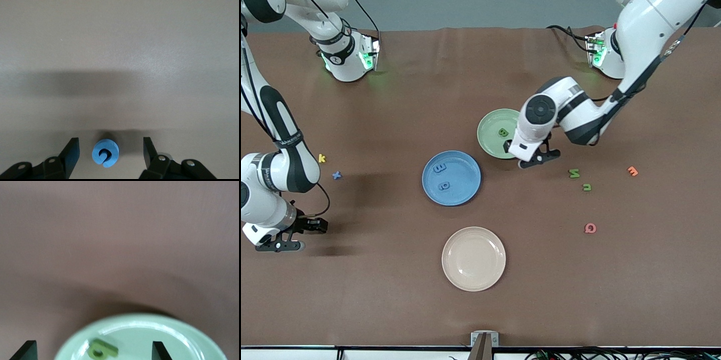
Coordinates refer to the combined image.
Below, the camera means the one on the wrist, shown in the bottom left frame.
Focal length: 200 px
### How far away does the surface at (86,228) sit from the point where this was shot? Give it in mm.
The surface at (86,228) sits about 186 mm away.

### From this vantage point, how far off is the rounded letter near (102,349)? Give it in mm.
Roughly 215 mm.

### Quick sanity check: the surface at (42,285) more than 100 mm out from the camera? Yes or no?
Yes

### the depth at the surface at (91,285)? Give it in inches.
8.1 in, roughly.

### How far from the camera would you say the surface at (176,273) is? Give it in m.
The camera is 0.199 m from the surface at (176,273).

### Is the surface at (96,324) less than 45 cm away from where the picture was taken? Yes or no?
Yes

